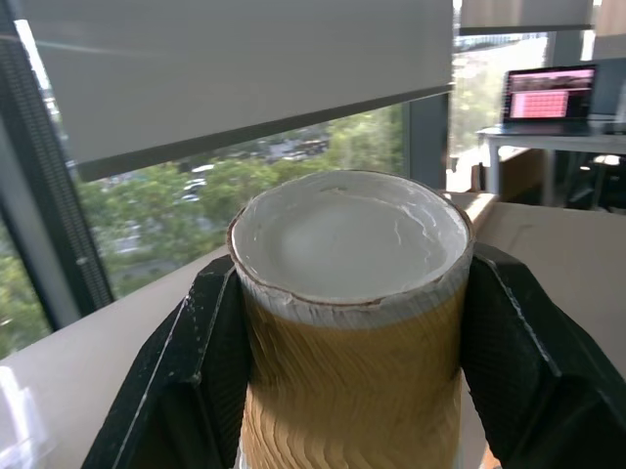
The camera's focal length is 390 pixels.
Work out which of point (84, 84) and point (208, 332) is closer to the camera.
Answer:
point (208, 332)
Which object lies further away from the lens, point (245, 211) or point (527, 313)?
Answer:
point (245, 211)
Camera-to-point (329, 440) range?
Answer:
7.6 centimetres
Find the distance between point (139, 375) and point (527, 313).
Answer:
6.4 centimetres
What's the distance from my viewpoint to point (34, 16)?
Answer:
45.6 centimetres
